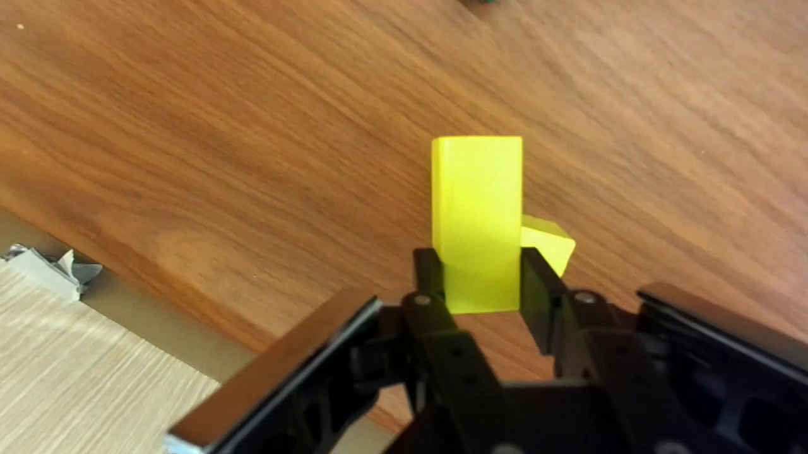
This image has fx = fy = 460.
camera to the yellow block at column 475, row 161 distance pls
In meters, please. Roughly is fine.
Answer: 0.15 meters
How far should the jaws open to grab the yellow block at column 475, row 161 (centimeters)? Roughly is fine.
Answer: 3 centimeters
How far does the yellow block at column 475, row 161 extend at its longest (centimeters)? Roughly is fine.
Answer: 6 centimeters
